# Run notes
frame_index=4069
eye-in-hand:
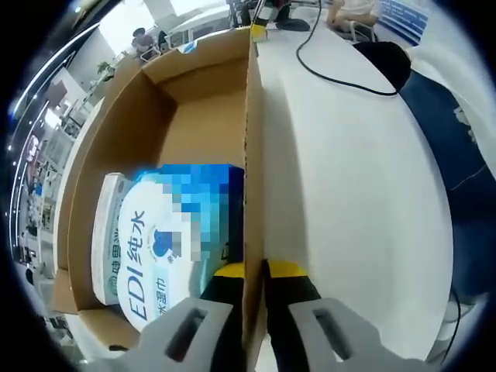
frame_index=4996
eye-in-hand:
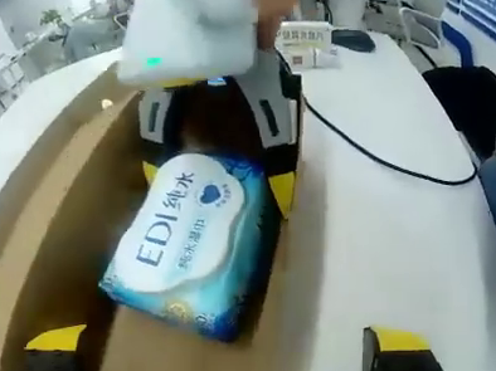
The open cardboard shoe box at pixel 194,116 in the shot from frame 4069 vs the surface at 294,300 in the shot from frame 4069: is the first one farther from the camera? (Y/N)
Y.

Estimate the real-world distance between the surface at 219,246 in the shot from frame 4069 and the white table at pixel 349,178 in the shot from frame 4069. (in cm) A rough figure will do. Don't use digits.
Twelve centimetres.

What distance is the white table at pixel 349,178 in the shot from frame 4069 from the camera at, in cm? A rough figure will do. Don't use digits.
Thirteen centimetres.

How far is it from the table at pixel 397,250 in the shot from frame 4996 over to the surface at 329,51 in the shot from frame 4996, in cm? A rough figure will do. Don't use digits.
Thirty-five centimetres.

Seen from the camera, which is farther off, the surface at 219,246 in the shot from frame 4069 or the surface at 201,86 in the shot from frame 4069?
The surface at 201,86 in the shot from frame 4069.

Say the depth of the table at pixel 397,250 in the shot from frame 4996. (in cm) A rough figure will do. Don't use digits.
Twenty centimetres.

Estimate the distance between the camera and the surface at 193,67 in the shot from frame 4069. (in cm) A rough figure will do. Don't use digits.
Fifteen centimetres.

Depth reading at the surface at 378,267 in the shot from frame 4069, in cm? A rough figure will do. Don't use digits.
Ten centimetres.

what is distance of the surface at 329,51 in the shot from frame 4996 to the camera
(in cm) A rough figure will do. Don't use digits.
Forty centimetres.

